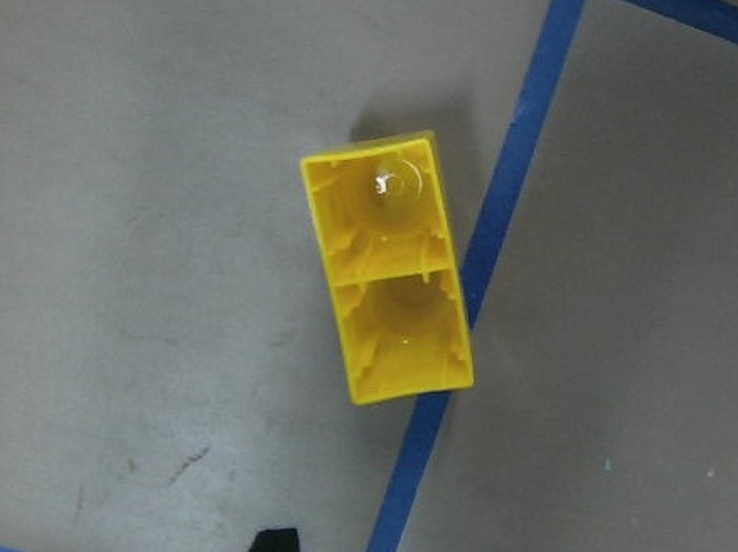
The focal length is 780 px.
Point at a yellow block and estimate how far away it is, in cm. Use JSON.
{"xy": [374, 192], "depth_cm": 22.9}
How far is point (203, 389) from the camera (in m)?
0.253
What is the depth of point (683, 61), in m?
0.240
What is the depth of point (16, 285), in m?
0.242
